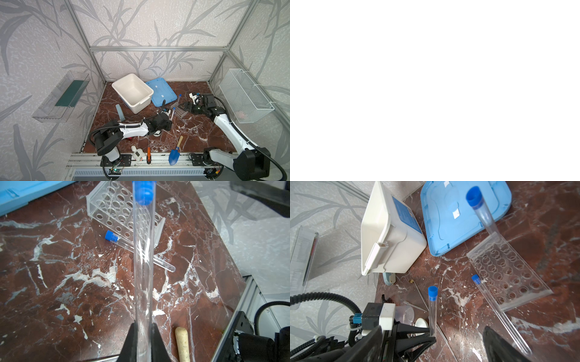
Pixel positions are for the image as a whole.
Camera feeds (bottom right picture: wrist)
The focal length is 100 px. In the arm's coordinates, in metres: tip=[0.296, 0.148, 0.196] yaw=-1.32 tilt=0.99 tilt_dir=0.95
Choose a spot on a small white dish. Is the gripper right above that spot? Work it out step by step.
Small white dish: at (421, 324)
Going straight down, the gripper lands at: (489, 310)
Gap right in the picture ≈ -0.210 m
Gap up in the picture ≈ -0.053 m
Picture right, in the arm's axes = (cos(yaw), sin(yaw)) = (cos(-1.32), sin(-1.32)) = (0.248, -0.969)
Picture up, in the arm's axes = (-sin(yaw), cos(yaw)) = (0.969, 0.248)
Move = gap right × picture right + gap up × picture up = -0.210 × (0.248, -0.969) + (-0.053) × (0.969, 0.248) = (-0.103, 0.190) m
Target = tip + move = (0.296, 0.148) + (-0.103, 0.190) = (0.193, 0.338) m
Distance to move = √((-0.103)² + 0.190²) = 0.216 m
Lined up (within 0.02 m)? 0.216 ≥ 0.02, so no
